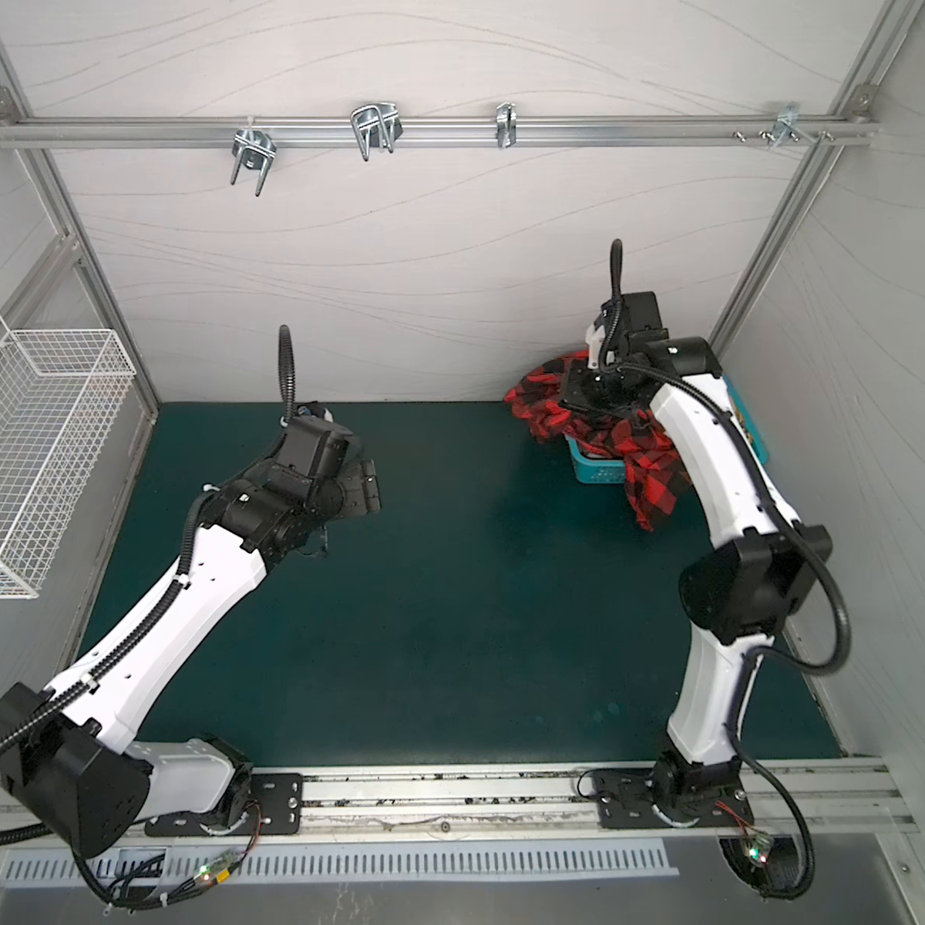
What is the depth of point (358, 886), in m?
0.695
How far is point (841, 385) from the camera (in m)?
0.861
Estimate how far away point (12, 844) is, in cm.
43.1
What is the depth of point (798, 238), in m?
0.953
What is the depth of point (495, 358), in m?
1.228
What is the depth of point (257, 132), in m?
0.797
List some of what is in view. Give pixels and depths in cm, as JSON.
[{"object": "aluminium base rail", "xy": [345, 808], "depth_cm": 76.1}, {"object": "metal bracket hook", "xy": [789, 123], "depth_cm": 78.7}, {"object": "aluminium corner frame post", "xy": [2, 101], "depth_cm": 78.5}, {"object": "metal clip hook", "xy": [506, 132], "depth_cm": 80.6}, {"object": "aluminium horizontal rail", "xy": [8, 129], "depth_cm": 78.8}]
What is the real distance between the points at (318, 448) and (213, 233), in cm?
59.1
